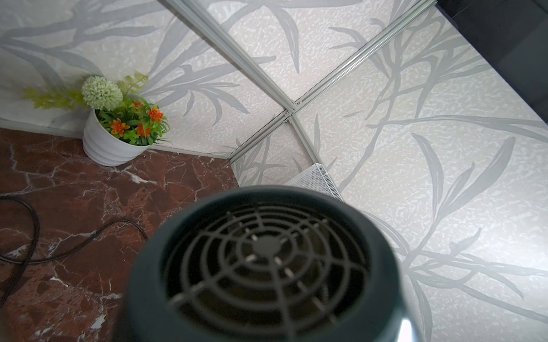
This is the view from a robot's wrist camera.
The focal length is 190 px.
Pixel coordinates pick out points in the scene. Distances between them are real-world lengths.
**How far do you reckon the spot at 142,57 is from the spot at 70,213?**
Roughly 33 cm.

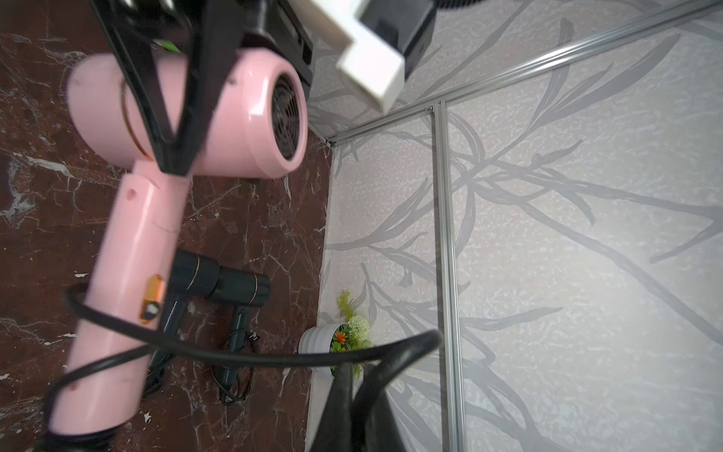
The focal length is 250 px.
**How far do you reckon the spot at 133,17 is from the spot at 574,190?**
Roughly 73 cm.

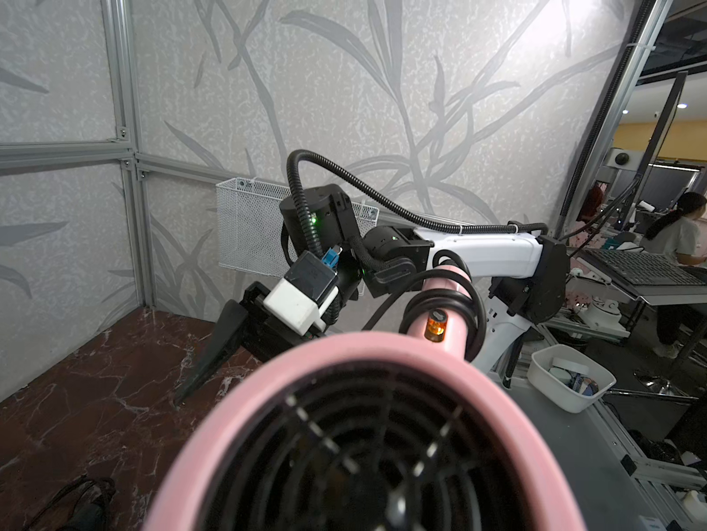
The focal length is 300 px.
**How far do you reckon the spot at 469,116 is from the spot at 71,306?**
Roughly 95 cm.

